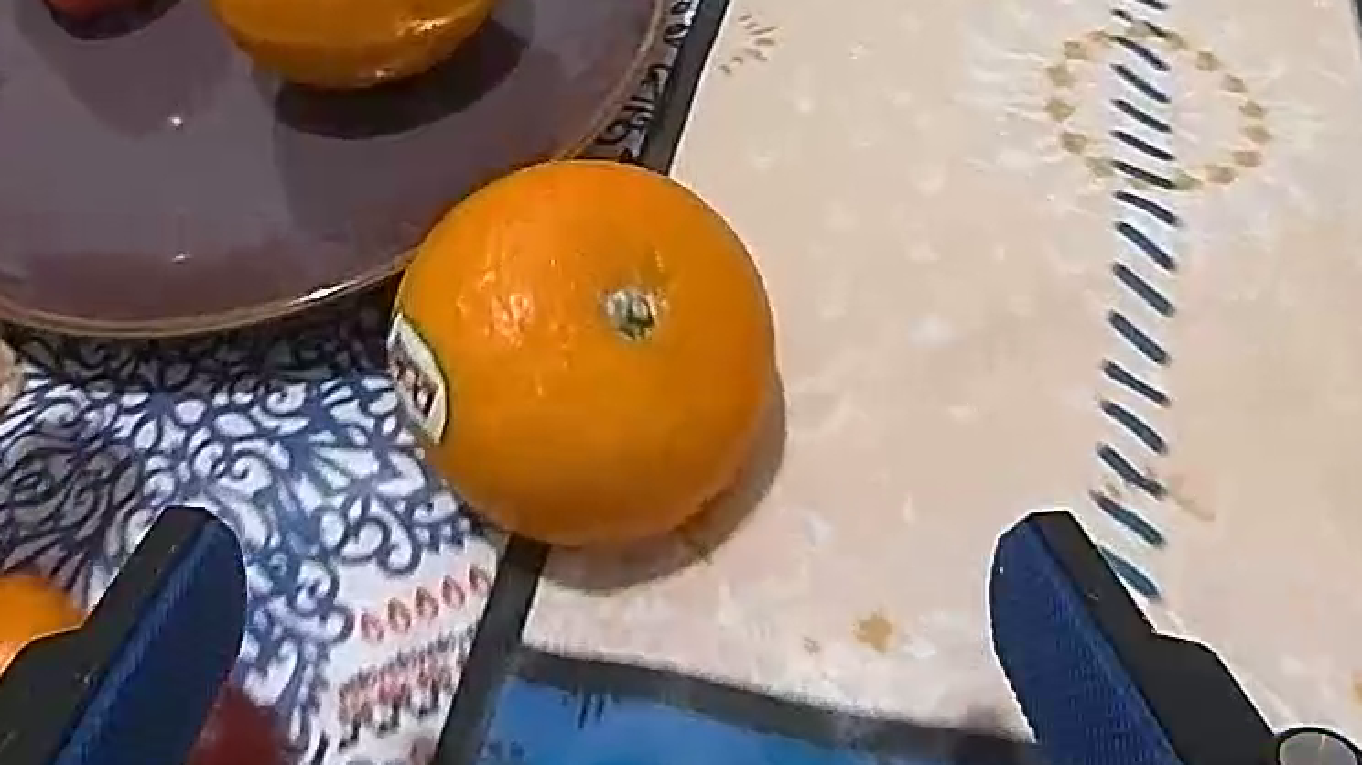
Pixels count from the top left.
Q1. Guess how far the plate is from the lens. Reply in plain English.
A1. Looks like 24.6 cm.

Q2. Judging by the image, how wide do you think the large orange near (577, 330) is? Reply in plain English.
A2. Roughly 5.9 cm.

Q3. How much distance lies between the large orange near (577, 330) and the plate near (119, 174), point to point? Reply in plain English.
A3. Close to 14.0 cm.

